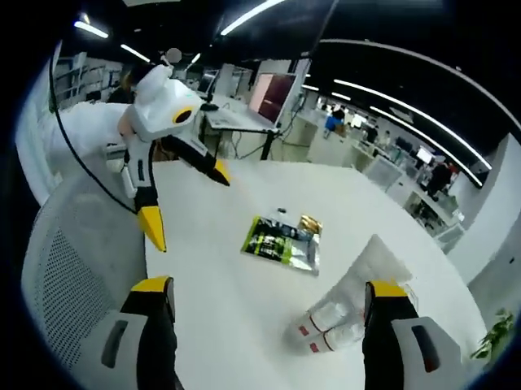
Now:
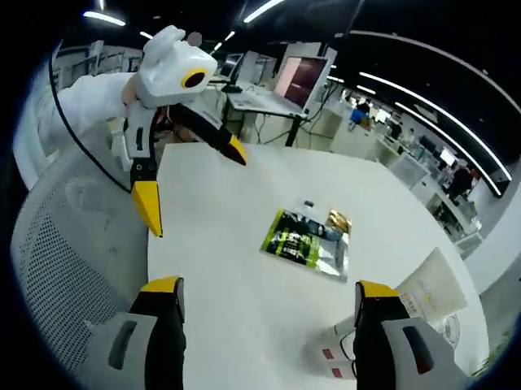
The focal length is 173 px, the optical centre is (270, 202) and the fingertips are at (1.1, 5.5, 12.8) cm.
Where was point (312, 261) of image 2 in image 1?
[286, 258]
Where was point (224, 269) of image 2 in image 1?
[211, 269]
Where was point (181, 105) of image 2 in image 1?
[172, 136]
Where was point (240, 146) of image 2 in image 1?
[223, 169]
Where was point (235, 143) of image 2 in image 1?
[219, 167]
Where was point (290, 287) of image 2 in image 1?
[268, 282]
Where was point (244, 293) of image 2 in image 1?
[230, 288]
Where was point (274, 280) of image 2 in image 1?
[254, 276]
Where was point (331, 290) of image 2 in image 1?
[305, 282]
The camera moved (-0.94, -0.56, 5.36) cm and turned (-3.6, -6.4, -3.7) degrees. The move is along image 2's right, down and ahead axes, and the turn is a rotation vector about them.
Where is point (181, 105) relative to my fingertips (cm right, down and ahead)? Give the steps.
Match in image 1: (172, 136)
Lens distortion: too large to triangulate
Depth: about 15.9 cm
Right of the camera: about -10.4 cm
Down from the camera: about -11.5 cm
From the fingertips = (right, down, depth) - fingertips = (-10.4, -11.5, 15.9) - (1.1, 5.5, 12.8) = (-11.5, -17.0, 3.1) cm
Between the fingers? no
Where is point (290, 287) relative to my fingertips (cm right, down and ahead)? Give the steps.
Match in image 1: (268, 282)
Lens distortion: too large to triangulate
Depth: about 23.0 cm
Right of the camera: about 2.8 cm
Down from the camera: about 12.4 cm
From the fingertips = (right, down, depth) - fingertips = (2.8, 12.4, 23.0) - (1.1, 5.5, 12.8) = (1.7, 6.9, 10.2) cm
Between the fingers? no
